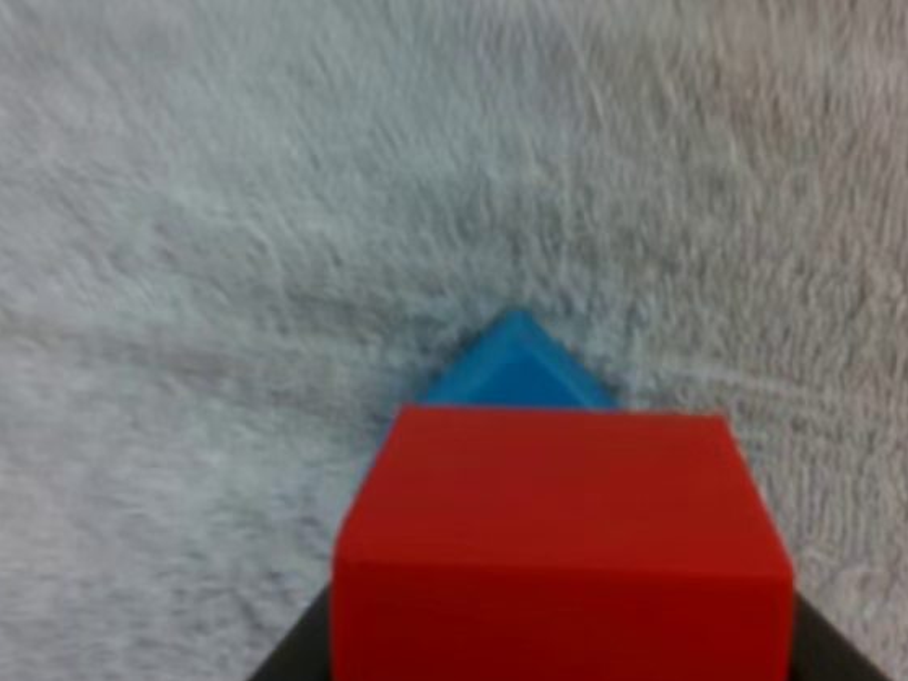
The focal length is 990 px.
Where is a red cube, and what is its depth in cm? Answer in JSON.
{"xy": [562, 574], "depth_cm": 7.9}
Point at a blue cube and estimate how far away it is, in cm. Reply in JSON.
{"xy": [518, 373], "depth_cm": 17.1}
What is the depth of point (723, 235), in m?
0.19
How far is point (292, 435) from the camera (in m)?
0.20
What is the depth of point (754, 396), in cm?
19.9
